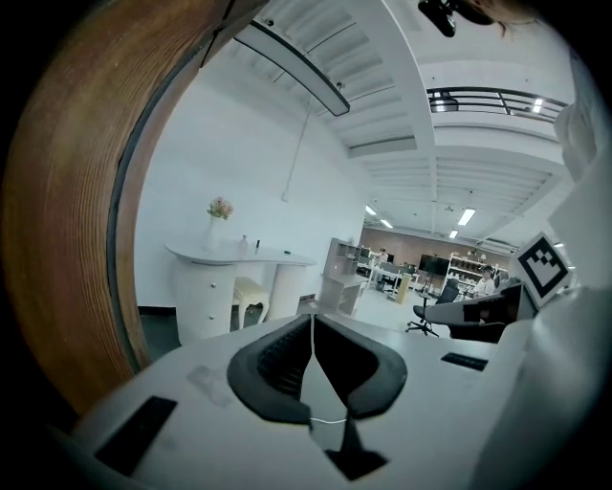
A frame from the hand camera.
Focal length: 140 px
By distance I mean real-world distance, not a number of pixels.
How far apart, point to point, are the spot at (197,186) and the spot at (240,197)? 0.38 metres
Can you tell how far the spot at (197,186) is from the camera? 0.95 metres
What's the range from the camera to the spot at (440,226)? 3.46 metres
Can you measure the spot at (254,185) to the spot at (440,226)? 5.03 metres
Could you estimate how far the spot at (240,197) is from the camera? 1.22 metres
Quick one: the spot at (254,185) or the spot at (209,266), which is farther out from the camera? The spot at (254,185)
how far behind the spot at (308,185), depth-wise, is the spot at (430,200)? 1.00 metres
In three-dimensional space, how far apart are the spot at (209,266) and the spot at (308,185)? 1.44 metres
